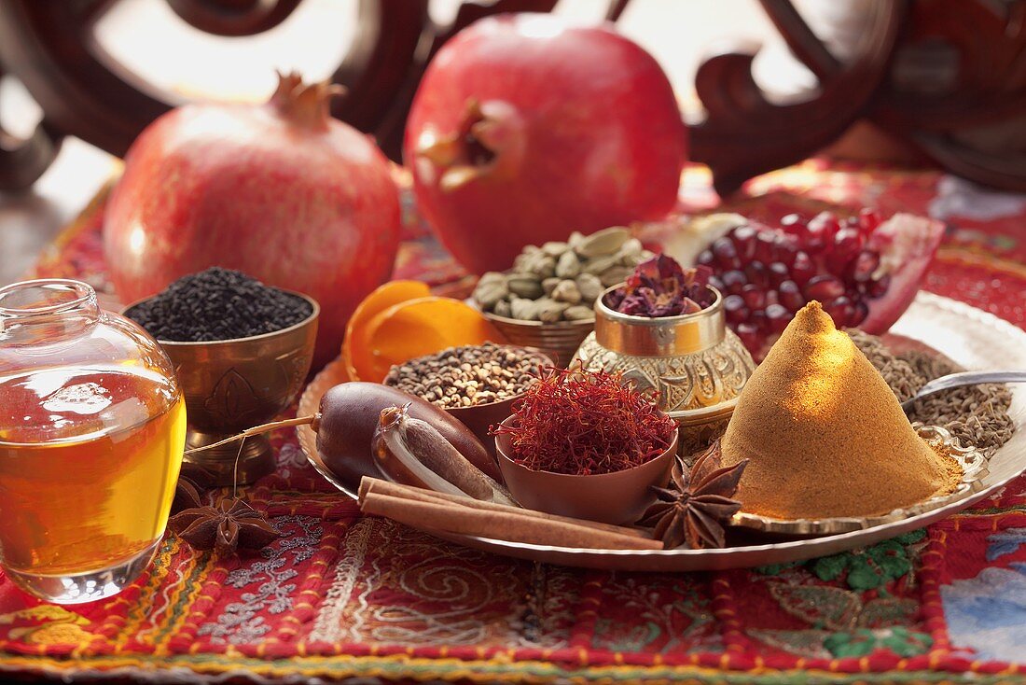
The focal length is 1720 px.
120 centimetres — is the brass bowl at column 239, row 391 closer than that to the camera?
yes
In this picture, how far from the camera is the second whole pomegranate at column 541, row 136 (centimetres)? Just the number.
62.8
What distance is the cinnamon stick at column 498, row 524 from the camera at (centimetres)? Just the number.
42.6
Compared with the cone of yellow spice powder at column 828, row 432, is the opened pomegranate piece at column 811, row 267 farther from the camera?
yes
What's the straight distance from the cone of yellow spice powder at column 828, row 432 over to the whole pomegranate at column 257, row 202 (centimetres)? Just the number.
21.8
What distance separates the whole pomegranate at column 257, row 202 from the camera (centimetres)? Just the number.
56.4
